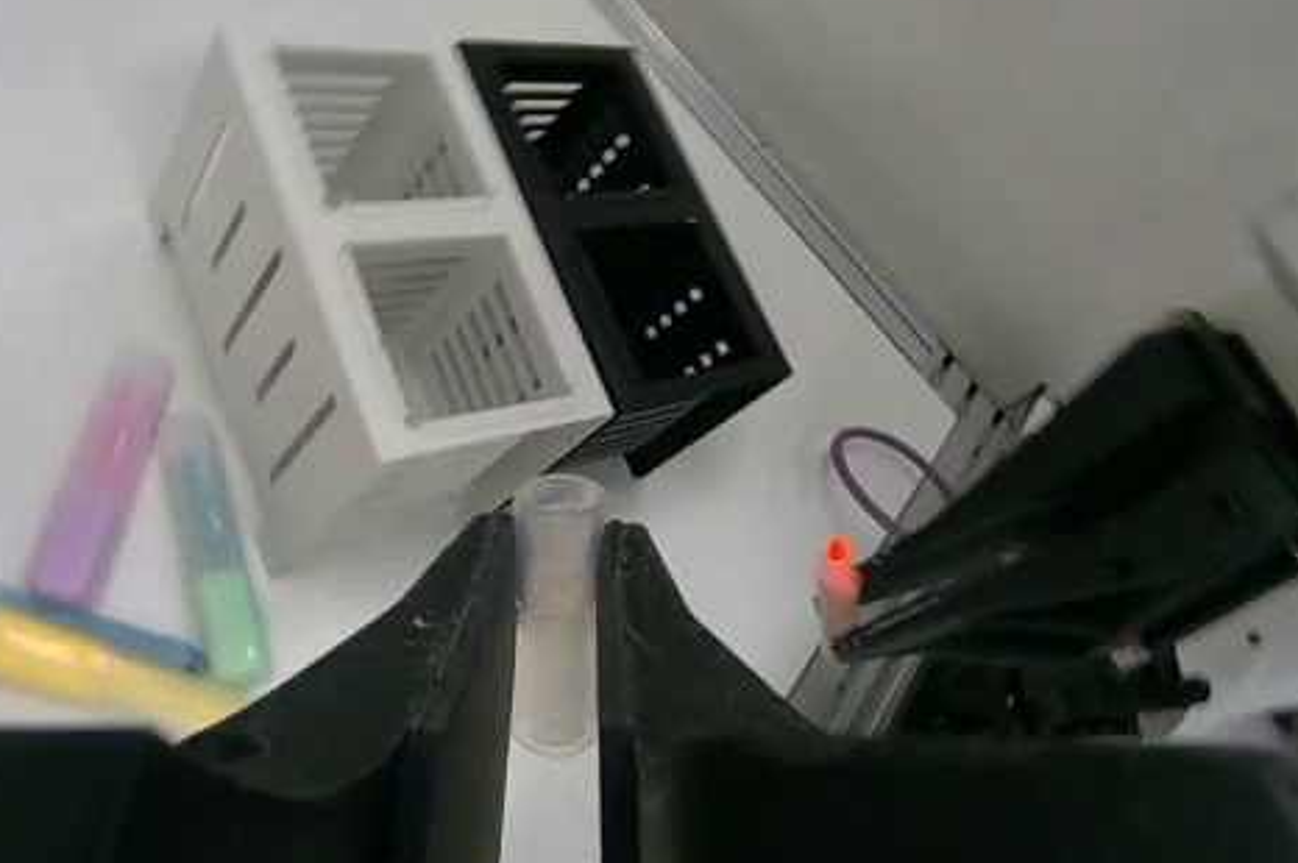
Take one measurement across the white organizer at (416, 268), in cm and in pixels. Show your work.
Actual span ≈ 15.3 cm
Edge pixels: (195, 322), (526, 214)
Span in the image = √((526 − 195)² + (322 − 214)²) = 348 px
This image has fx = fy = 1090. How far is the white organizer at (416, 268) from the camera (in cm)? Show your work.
Depth = focal length × actual span ÷ span in the image = 1090 × 15.3 ÷ 348 = 47.9 cm
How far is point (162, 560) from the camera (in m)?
0.456
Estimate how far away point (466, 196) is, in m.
0.470
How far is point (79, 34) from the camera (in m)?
0.551
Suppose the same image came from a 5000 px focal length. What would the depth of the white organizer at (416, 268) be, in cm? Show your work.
Depth = focal length × actual span ÷ span in the image = 5000 × 15.3 ÷ 348 = 219.8 cm
